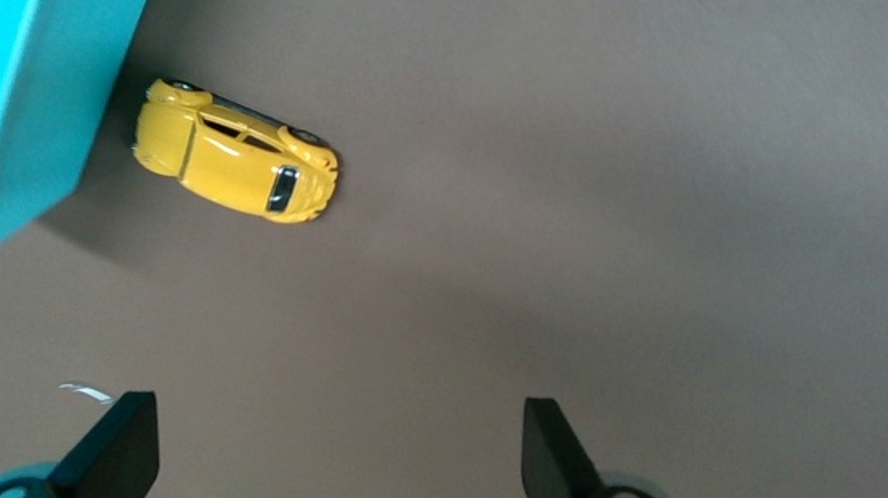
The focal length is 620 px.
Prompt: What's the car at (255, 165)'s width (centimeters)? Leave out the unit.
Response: 5.1

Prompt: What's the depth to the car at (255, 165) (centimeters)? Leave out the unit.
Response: 29.6

